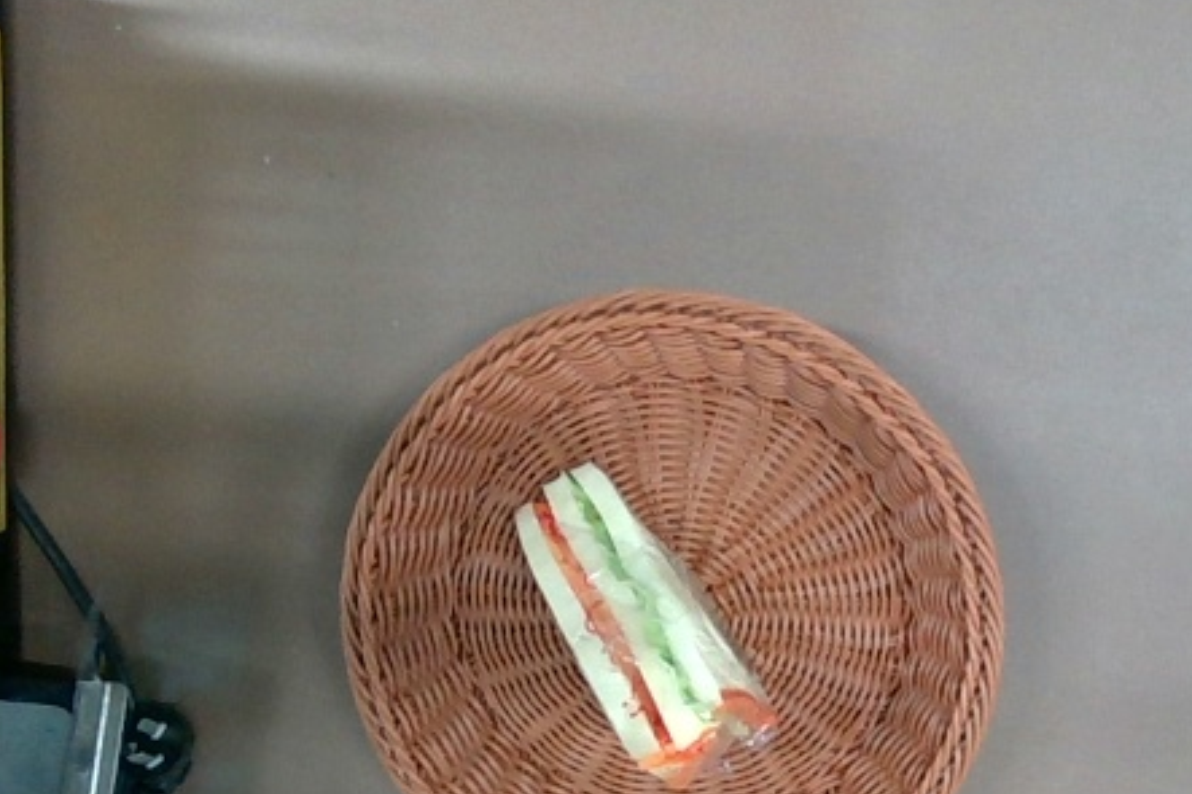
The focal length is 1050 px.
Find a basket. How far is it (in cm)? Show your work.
Pixel: (421, 690)
Opposite edges: (343, 615), (1002, 615)
Span in the image = 1002 - 343 = 659 px
Physical span ~ 29.2 cm
Distance from the camera = focal length * physical span / span in the image = 1050 * 29.2 / 659 = 46.5 cm
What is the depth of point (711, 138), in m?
0.476
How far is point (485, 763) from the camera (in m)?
0.508
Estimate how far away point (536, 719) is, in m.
0.517
